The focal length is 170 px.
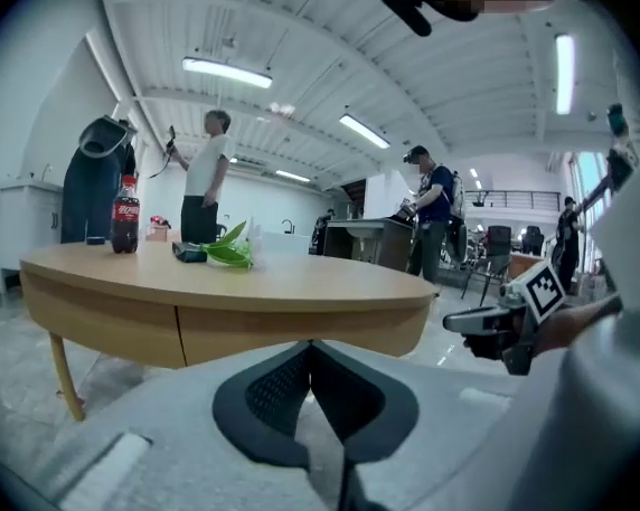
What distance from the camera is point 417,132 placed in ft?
8.834

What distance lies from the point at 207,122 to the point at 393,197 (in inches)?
167.32

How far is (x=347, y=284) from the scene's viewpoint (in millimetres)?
269

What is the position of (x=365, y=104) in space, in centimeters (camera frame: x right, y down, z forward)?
(79.8, -258.6, 229.5)

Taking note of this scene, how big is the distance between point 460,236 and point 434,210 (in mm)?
374

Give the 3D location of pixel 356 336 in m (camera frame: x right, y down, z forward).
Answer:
(0.051, 0.112, 0.220)

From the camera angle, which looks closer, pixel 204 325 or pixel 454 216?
pixel 204 325

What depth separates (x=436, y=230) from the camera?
145.5cm

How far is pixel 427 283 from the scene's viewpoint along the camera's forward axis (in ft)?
1.140

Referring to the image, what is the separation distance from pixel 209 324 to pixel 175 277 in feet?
0.261

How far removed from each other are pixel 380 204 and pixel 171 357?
5.070 metres

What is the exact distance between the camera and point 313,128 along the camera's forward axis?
319.4cm

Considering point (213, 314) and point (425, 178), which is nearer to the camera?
point (213, 314)

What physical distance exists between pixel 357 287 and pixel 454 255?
1.842 meters

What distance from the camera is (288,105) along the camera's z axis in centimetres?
249.0

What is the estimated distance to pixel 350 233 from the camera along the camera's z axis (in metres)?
1.763

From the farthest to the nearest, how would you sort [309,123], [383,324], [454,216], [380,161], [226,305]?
[380,161] > [309,123] > [454,216] > [383,324] > [226,305]

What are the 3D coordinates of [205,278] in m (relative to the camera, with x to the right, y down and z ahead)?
(-0.148, 0.030, 0.190)

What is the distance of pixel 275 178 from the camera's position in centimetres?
510.7

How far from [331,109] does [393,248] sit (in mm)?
2882

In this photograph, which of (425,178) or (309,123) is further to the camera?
(309,123)

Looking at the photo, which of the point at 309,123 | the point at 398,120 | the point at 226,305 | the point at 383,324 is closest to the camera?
the point at 226,305

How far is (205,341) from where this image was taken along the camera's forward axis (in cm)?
15.4
